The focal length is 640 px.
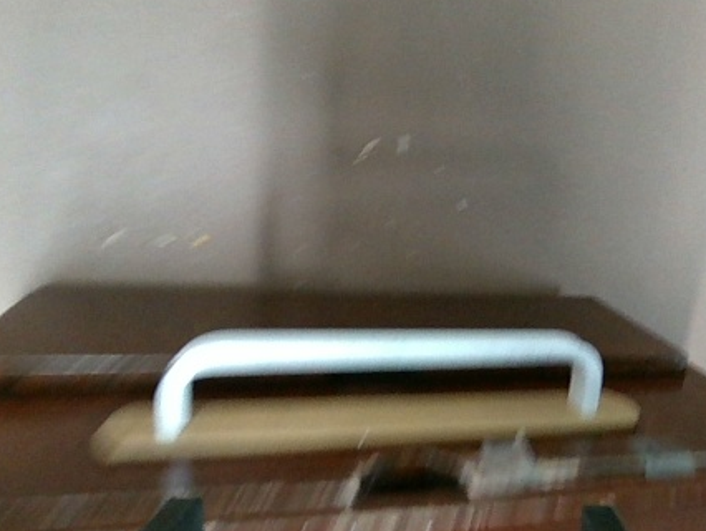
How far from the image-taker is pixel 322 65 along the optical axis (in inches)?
14.14

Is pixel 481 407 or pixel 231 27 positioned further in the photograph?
pixel 231 27

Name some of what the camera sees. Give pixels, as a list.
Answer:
- handle [382,360]

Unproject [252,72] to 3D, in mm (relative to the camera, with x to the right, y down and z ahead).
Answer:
(-52, -102, 355)

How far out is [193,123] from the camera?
1.173 ft

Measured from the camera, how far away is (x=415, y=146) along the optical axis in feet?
1.235

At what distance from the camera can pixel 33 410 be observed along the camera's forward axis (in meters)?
0.235

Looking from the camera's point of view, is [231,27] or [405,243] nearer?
[231,27]

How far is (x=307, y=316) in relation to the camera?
1.094 ft

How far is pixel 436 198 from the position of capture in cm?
38.5

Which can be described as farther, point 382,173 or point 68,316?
point 382,173

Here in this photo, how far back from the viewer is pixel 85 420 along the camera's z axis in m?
0.230

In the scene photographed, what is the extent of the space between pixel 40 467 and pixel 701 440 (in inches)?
8.99

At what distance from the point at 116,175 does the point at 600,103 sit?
11.07 inches

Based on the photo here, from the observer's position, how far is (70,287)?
0.363 m

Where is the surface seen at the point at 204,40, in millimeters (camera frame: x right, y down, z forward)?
(-76, -116, 349)

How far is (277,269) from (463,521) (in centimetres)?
21.8

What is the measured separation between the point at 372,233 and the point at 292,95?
0.089 meters
